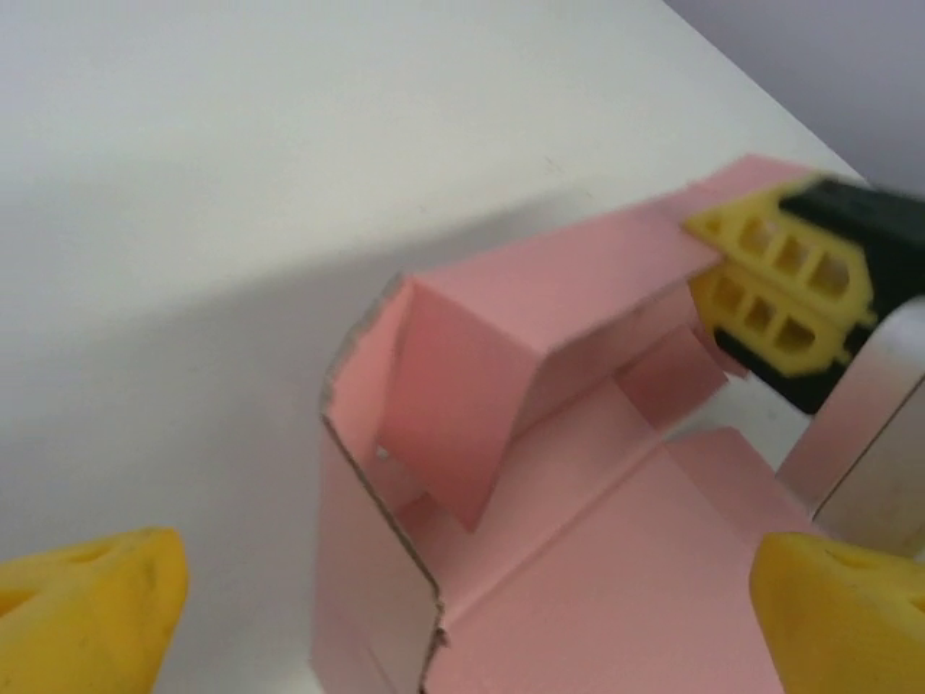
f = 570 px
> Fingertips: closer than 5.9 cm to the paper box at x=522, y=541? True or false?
false
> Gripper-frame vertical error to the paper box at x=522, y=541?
down by 9.0 cm
